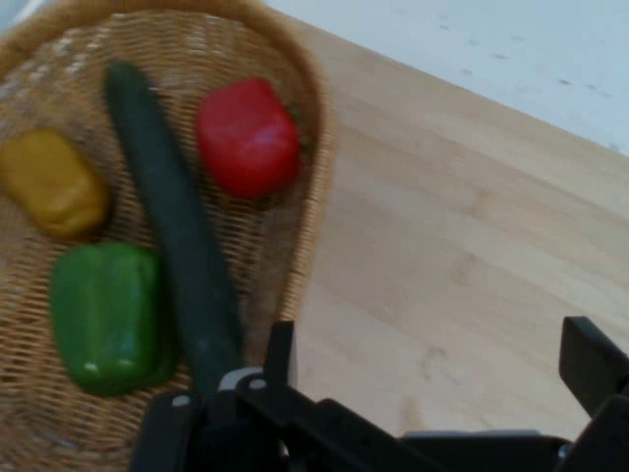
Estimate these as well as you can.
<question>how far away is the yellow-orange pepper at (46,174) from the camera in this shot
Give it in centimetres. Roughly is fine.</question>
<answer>39 cm</answer>
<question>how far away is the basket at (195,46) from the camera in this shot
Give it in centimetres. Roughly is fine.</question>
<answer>46 cm</answer>
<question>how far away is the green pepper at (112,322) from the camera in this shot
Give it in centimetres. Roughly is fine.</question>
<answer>33 cm</answer>
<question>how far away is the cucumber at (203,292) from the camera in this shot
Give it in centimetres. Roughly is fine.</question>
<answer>33 cm</answer>
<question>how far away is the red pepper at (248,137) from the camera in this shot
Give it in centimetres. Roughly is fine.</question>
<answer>37 cm</answer>
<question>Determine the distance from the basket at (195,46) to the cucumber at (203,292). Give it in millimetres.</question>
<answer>216 mm</answer>
